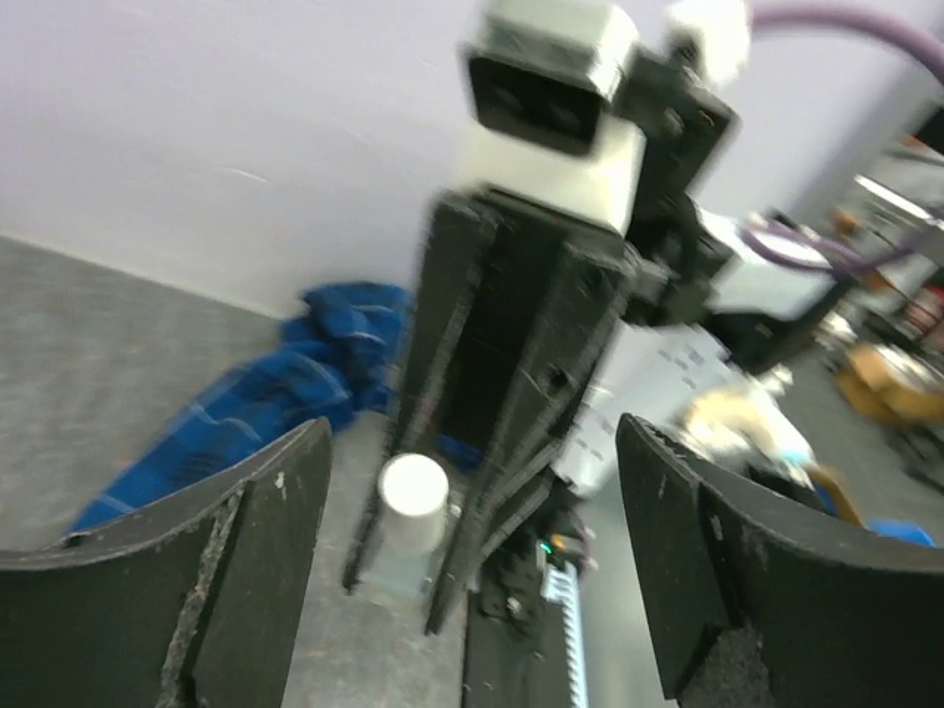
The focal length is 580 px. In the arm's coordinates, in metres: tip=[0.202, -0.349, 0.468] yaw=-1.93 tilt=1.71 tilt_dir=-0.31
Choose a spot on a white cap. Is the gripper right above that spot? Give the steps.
White cap: pixel (415, 483)
Going straight down, the gripper lands at: (437, 501)
Error right in the picture ≈ -0.012 m
Error up in the picture ≈ -0.016 m (as if seen from straight overhead; perspective puts the point's pixel above the landing spot)
Picture right, in the arm's axes = (cos(yaw), sin(yaw)) = (cos(-1.93), sin(-1.93)) = (-0.352, -0.936)
Picture up, in the arm's axes = (-sin(yaw), cos(yaw)) = (0.936, -0.352)
Move = error right × picture right + error up × picture up = -0.012 × (-0.352, -0.936) + (-0.016) × (0.936, -0.352) = (-0.011, 0.017) m
New position = tip + move = (0.202, -0.349) + (-0.011, 0.017) = (0.191, -0.332) m
Distance to move = √((-0.011)² + 0.017²) = 0.02025 m
Lined up (within 0.02 m)? 0.02025 ≥ 0.02, so no
